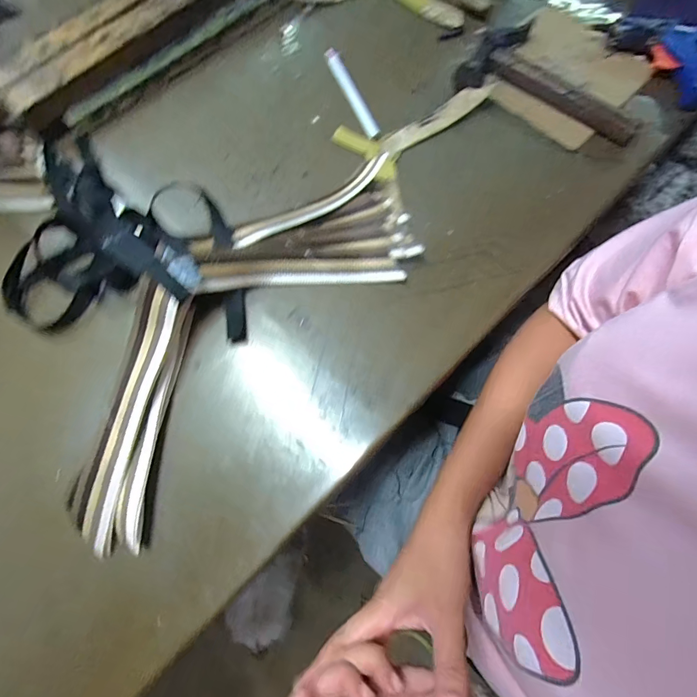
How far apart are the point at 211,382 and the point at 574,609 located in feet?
0.93

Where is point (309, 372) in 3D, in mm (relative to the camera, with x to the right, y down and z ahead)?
(-34, 22, 336)

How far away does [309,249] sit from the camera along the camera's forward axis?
35.5cm

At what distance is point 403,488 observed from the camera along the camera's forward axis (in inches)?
16.49

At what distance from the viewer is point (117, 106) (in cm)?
41.0

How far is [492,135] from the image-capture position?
15.90 inches

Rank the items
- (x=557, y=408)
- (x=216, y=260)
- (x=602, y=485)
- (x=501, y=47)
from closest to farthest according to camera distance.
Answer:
1. (x=602, y=485)
2. (x=557, y=408)
3. (x=216, y=260)
4. (x=501, y=47)

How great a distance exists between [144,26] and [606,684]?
63.3cm

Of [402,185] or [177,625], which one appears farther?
[402,185]

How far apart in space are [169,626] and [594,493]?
29.1cm

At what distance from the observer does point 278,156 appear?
16.00 inches

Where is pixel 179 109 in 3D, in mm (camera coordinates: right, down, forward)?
(-185, -261, 419)

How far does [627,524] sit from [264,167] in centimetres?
41.3

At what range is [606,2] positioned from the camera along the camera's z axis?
1.634 feet

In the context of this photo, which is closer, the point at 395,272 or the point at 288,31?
the point at 395,272

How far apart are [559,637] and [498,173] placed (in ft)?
1.25

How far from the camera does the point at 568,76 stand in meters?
0.43

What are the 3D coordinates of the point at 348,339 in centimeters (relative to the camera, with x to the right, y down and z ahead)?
(0.0, -0.9, 34.9)

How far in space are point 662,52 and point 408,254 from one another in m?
0.39

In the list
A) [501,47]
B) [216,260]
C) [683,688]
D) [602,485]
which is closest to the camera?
[683,688]

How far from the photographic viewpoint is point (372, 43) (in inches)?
18.17

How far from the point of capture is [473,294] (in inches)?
13.90

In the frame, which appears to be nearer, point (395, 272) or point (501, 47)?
point (395, 272)
